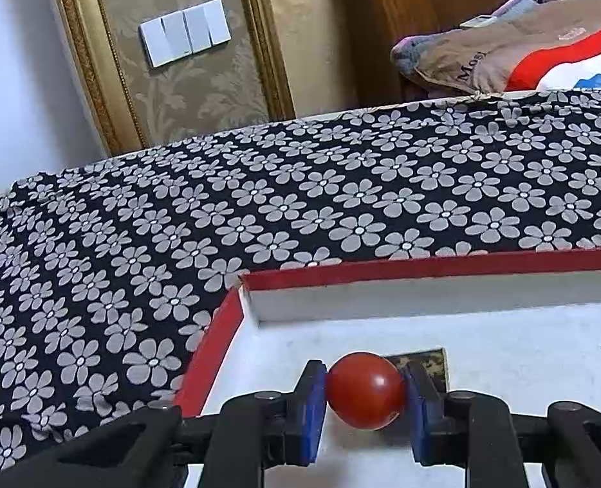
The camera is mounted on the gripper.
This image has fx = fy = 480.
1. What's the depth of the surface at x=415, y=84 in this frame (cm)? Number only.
101.8
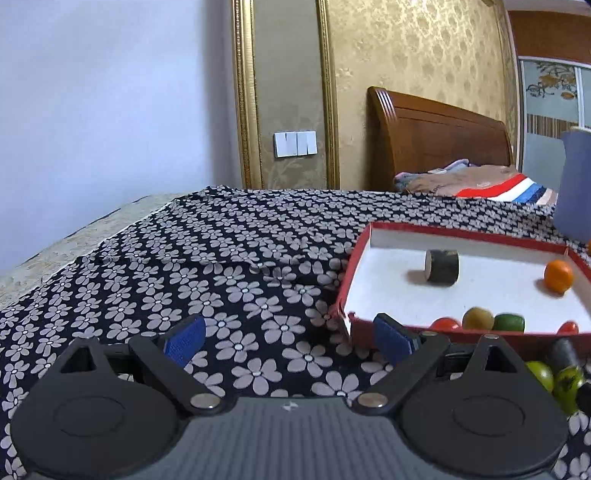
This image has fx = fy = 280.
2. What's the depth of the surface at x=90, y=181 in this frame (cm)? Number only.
73.1
